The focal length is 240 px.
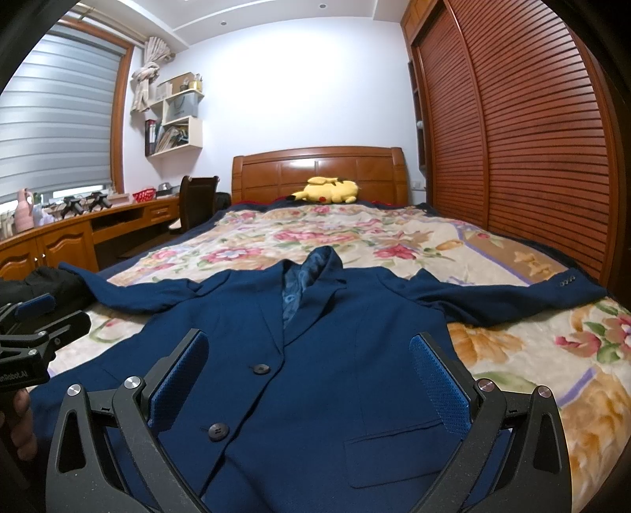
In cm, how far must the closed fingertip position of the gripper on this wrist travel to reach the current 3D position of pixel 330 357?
15.6

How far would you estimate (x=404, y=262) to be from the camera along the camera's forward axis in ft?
1.91

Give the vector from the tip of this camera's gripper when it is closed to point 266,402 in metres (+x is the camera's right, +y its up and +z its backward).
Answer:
(-0.039, -0.091, -0.064)

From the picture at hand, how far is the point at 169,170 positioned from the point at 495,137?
2.58 m

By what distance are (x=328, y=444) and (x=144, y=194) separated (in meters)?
2.08

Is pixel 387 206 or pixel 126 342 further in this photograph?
pixel 387 206

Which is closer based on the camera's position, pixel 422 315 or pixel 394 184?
pixel 422 315

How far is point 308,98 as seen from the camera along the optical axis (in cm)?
175.3

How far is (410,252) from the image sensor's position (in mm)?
662

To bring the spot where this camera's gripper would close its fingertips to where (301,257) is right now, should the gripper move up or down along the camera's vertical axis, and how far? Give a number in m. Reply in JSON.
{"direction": "up", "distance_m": 0.049}

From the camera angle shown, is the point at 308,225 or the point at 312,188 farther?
the point at 312,188

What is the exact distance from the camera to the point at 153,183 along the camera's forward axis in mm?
1943

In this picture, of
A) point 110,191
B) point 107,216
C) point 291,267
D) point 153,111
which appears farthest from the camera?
point 153,111

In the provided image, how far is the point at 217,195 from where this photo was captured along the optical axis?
72.30 inches

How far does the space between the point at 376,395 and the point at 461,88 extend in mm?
1409

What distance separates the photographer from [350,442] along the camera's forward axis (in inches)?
5.48

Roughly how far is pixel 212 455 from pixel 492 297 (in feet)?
1.27

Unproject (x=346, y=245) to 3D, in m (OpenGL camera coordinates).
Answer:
(0.125, 0.054, -0.793)

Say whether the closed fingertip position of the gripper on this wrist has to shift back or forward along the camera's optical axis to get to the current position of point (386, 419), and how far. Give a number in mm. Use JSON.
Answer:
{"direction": "forward", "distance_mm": 29}

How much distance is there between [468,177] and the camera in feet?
3.25

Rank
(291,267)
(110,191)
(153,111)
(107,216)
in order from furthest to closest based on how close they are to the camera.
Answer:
(153,111) → (110,191) → (107,216) → (291,267)

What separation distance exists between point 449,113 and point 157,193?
2405 millimetres

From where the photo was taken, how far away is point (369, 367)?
23.7cm

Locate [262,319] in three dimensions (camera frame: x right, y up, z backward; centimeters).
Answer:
(-7.1, -8.9, -36.3)

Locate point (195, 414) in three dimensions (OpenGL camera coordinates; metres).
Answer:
(-0.101, -0.137, -0.170)

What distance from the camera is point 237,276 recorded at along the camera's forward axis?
527 mm

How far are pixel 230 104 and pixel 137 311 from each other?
84.41 inches
